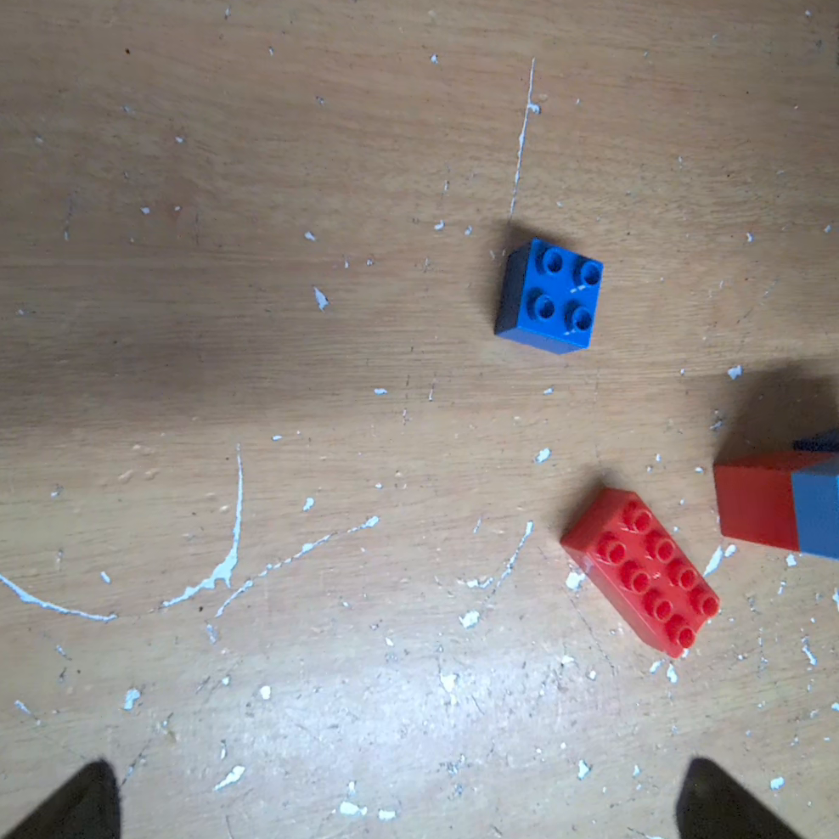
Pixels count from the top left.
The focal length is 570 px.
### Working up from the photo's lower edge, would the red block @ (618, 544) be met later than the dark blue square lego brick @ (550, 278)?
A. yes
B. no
B

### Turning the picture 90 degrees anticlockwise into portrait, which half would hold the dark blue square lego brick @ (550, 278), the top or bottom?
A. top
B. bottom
A

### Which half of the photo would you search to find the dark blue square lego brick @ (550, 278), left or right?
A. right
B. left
A

